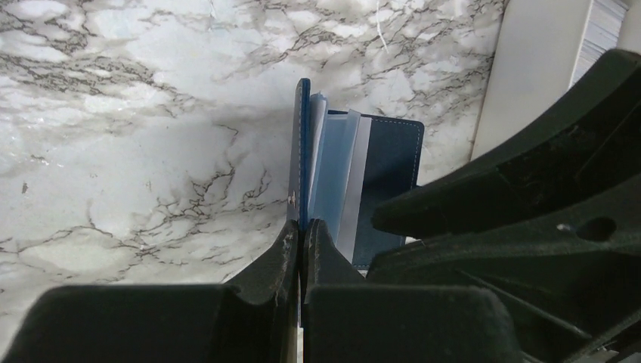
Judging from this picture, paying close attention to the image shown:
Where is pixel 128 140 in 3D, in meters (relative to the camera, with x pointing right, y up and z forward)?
(-0.124, 0.029, 0.206)

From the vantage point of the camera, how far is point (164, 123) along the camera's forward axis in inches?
8.36

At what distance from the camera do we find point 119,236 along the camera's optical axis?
21.5 cm

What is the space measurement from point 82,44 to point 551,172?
0.252 m

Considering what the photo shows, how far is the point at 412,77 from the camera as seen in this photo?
0.928 feet

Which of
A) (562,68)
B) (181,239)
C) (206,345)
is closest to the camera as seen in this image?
(206,345)

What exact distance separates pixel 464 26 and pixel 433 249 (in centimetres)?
25.5

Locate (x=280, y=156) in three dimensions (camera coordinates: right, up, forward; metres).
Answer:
(-0.033, 0.022, 0.249)

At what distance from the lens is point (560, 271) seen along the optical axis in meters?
0.113

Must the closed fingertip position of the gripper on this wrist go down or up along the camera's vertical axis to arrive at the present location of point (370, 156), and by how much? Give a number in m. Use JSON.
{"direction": "up", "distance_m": 0.037}

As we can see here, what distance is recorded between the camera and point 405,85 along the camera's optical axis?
0.924 feet

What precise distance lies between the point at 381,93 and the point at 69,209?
23.7 cm

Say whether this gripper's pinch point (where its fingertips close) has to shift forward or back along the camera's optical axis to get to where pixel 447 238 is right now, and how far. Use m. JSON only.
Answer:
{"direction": "back", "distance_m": 0.025}

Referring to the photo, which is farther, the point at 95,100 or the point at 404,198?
the point at 95,100

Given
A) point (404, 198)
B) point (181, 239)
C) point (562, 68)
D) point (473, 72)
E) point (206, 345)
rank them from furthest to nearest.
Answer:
1. point (473, 72)
2. point (562, 68)
3. point (181, 239)
4. point (404, 198)
5. point (206, 345)

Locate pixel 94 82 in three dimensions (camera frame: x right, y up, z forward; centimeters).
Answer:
(-13.6, 6.1, 19.3)

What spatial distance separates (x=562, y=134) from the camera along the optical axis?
0.416ft

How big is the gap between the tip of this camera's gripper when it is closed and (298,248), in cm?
3.7

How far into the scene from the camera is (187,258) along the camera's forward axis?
23.6 centimetres

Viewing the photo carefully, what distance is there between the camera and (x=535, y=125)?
0.454ft

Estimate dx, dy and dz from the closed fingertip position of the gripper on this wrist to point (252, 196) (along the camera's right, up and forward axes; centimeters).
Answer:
(-4.7, 1.1, 9.7)

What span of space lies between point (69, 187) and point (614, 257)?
267 millimetres

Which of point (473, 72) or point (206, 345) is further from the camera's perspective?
point (473, 72)

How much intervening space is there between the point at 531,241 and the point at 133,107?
0.221 m

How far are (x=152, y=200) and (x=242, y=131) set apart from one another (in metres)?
0.076

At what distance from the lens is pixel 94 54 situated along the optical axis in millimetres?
190

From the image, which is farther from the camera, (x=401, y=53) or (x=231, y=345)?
(x=401, y=53)
